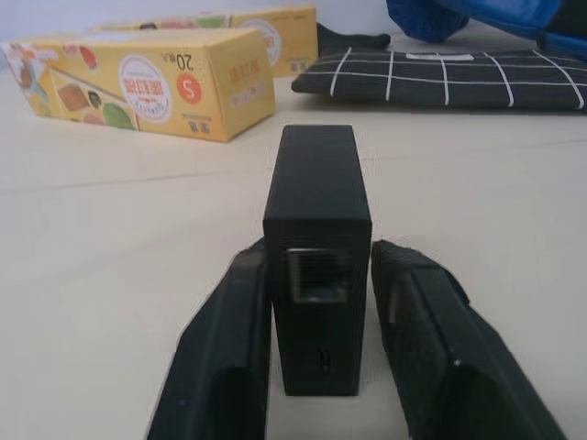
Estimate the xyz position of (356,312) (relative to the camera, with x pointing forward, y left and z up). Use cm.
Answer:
(8.3, -1.4, -2.1)

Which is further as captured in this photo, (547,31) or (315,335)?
(547,31)

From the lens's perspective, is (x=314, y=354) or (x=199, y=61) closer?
(x=314, y=354)

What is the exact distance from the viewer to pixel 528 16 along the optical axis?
1.080 feet

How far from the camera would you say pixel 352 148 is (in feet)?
0.352

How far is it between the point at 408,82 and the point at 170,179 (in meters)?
0.181

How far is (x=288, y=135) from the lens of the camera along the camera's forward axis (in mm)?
120

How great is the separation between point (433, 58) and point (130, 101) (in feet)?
0.800

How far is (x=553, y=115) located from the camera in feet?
0.781

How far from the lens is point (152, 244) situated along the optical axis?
6.20 inches

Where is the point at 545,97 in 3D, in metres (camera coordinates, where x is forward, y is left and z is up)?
(0.237, -0.167, 0.082)

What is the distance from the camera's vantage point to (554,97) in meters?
0.235

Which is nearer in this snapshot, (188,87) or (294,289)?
(294,289)

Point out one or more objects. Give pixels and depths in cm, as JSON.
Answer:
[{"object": "small black box", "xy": [318, 266], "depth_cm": 7.8}]

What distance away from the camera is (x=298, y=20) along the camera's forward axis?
0.357 m

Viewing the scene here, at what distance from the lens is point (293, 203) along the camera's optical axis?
0.260 ft

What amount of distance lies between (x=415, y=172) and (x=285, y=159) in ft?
0.360

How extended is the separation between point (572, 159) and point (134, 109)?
0.285 meters
